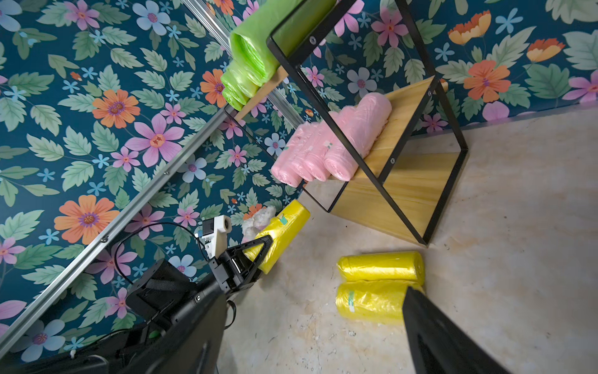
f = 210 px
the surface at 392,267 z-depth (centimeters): 33.0
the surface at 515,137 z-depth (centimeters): 37.1
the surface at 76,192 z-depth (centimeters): 52.8
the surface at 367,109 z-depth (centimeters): 31.9
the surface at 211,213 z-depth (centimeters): 70.8
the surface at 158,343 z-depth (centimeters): 6.4
